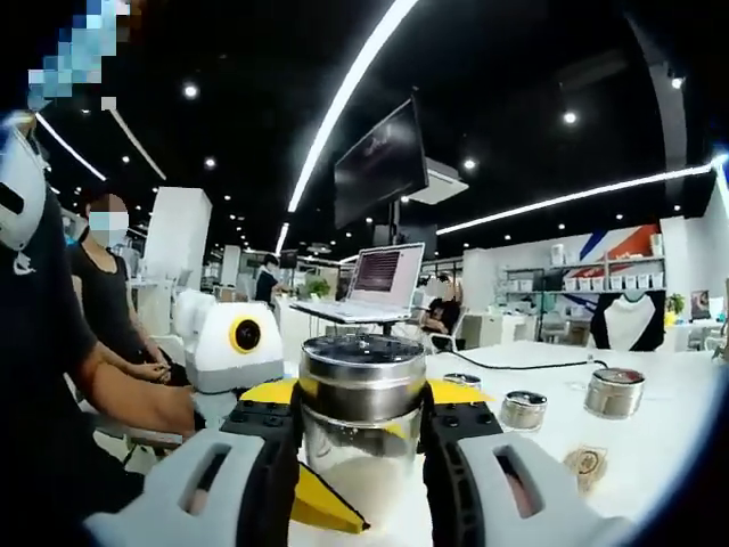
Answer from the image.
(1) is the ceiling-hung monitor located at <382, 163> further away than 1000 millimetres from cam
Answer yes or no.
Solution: no
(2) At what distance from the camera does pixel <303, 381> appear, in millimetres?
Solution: Approximately 97 millimetres.
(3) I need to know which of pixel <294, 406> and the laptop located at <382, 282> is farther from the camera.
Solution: The laptop located at <382, 282> is the farther one.
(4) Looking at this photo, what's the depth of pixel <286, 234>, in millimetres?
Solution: It's roughly 5940 millimetres from the lens.
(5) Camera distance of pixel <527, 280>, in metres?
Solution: Its depth is about 4.360 metres.
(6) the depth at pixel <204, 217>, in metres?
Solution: About 4.123 metres.
